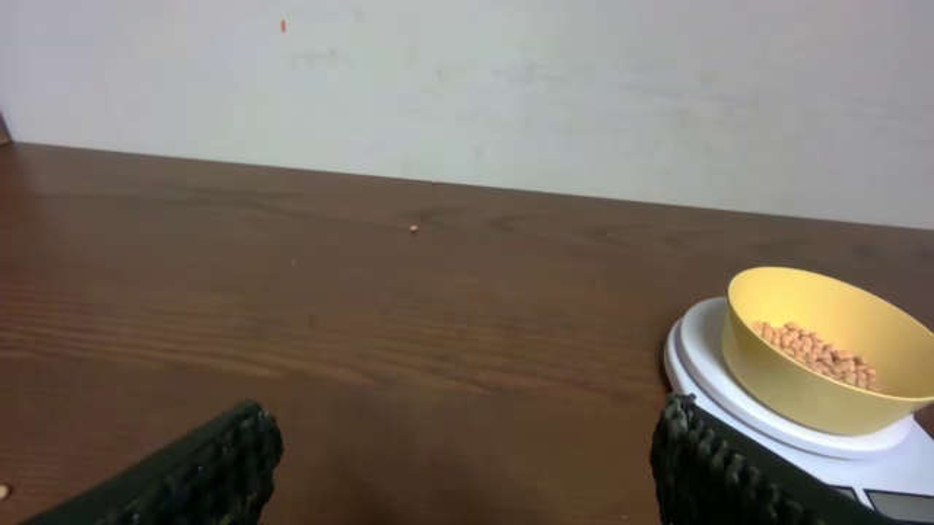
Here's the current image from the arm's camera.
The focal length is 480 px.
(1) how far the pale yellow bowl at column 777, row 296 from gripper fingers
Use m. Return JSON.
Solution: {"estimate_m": 0.32}
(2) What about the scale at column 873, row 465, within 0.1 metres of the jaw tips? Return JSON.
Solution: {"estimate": false}
